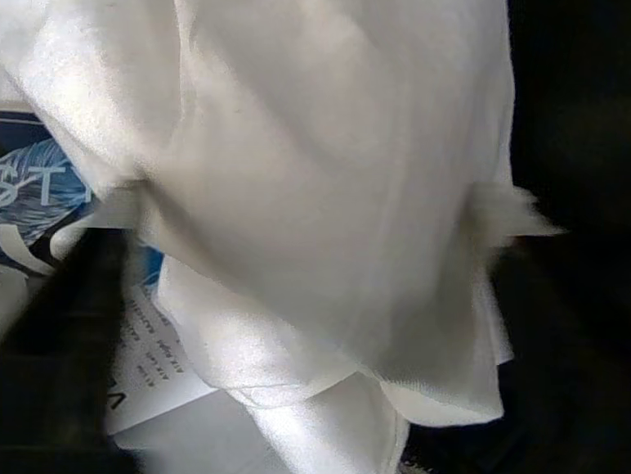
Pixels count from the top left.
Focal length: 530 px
Input: distance camera the point at (128, 142)
Answer in inches. Digits only.
Output: 4.2
Input: distance camera the point at (18, 182)
Answer in inches. Digits only.
Output: 6.8
Input: distance camera the point at (562, 17)
Answer in inches. Digits only.
Output: 5.8
Input: distance camera the point at (337, 409)
Answer in inches. Digits only.
Output: 5.5
